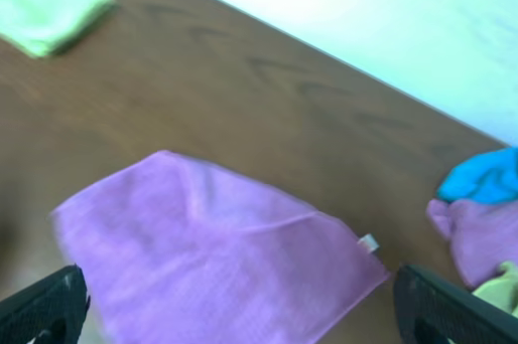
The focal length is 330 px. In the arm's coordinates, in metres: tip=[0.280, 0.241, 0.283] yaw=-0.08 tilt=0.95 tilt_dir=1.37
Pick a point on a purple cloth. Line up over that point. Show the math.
Purple cloth: at (228, 271)
Spot straight below the gripper: (188, 333)
Offset right in the image ≈ 0.042 m
Offset up in the image ≈ 0.068 m
Image right, in the arm's axes = (cos(yaw), sin(yaw)) = (cos(-0.08), sin(-0.08)) = (0.997, -0.080)
Image up, in the arm's axes = (-sin(yaw), cos(yaw)) = (0.080, 0.997)
Move = offset right × image right + offset up × image up = 0.042 × (0.997, -0.080) + 0.068 × (0.080, 0.997) = (0.047, 0.064) m
Target = tip + move = (0.280, 0.241) + (0.047, 0.064) = (0.327, 0.305) m
Length of the move = √(0.047² + 0.064²) = 0.079 m
Already lined up (within 0.02 m)? 0.079 ≥ 0.02, so no
